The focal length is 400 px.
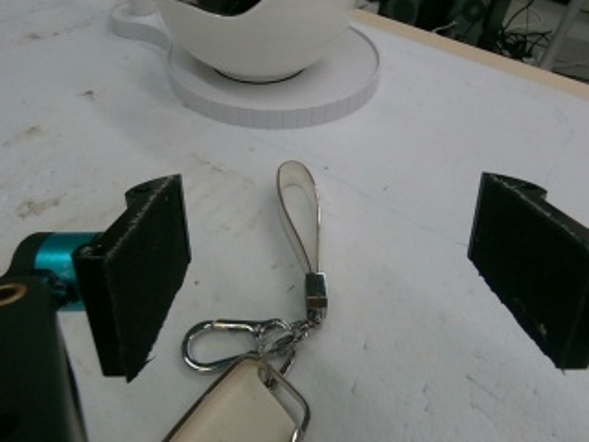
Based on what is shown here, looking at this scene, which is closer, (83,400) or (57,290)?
(57,290)

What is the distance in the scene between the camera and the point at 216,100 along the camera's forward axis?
0.27 meters

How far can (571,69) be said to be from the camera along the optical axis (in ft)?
5.50

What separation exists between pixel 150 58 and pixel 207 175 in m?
0.16

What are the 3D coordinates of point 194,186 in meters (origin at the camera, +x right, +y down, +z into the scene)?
(-0.057, -0.019, 0.227)

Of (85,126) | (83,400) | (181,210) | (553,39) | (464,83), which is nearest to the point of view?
(181,210)

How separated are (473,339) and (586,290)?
0.359ft

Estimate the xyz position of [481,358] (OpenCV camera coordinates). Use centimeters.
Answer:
(7.9, 5.8, 16.8)

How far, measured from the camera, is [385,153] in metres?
0.26

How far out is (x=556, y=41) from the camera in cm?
144.5

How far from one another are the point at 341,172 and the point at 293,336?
4.42 inches

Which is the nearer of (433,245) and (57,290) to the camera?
(57,290)

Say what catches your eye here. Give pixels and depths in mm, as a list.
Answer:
- fob [240,409]: 144 mm
- bowl [258,35]: 232 mm

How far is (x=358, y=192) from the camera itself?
0.23 metres

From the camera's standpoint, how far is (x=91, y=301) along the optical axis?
0.238ft

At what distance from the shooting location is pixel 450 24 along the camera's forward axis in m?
1.50

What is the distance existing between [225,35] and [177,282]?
0.18 meters

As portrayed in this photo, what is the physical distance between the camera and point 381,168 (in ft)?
0.81
